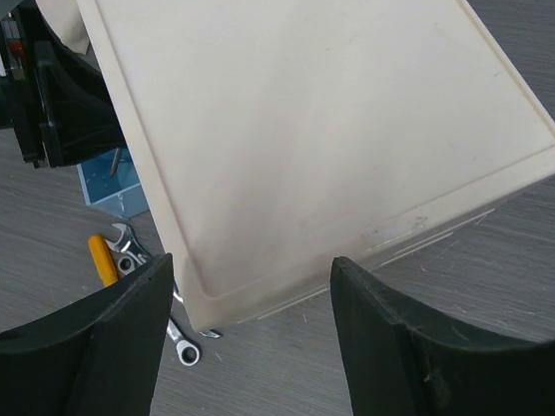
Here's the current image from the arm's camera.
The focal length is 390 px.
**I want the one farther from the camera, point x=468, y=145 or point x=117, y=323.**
Point x=468, y=145.

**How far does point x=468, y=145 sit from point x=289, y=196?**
About 7.7 cm.

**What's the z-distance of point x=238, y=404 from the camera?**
About 37.5 cm.

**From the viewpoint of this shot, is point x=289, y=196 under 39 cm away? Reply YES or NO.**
YES.

